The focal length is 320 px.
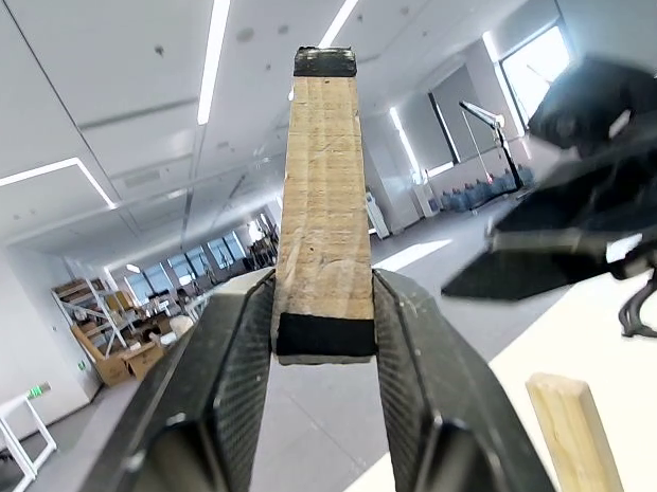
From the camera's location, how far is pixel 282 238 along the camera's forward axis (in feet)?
0.348

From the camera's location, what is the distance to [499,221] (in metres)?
0.150

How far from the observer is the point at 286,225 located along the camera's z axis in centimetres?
10.8

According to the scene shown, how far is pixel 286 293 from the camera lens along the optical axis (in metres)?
0.095

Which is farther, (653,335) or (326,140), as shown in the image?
(653,335)

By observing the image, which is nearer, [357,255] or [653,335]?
[357,255]

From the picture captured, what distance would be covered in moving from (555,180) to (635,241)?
0.130 ft

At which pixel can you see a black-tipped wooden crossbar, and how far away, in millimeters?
(323, 181), 116 millimeters

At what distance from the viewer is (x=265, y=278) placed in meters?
0.090

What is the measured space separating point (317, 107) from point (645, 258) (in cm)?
17.0

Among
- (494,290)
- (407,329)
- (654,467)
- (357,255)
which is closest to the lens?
(407,329)

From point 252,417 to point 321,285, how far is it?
40mm

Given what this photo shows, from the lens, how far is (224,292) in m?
0.075

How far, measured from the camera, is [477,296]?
13.7 centimetres

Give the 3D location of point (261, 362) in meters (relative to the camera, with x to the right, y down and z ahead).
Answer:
(-0.016, 0.028, 0.077)

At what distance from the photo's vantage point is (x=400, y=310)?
0.228 ft

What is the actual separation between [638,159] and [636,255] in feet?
0.158

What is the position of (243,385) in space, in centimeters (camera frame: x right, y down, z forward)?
(-1.7, 2.8, 6.3)
